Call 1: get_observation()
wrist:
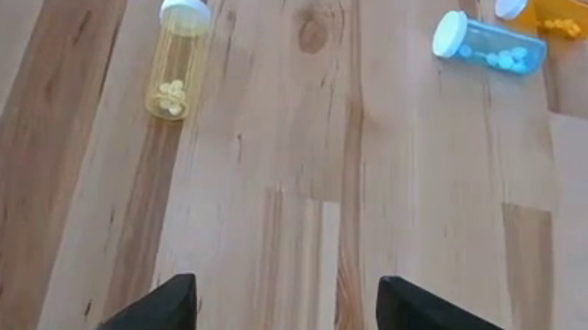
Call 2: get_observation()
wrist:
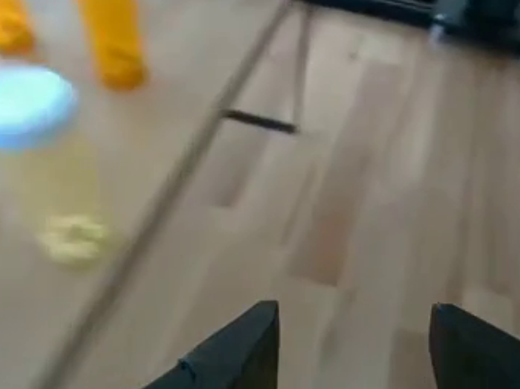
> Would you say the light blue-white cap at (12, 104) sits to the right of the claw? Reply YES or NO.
NO
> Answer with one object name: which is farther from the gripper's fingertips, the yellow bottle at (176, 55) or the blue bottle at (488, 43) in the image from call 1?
the blue bottle
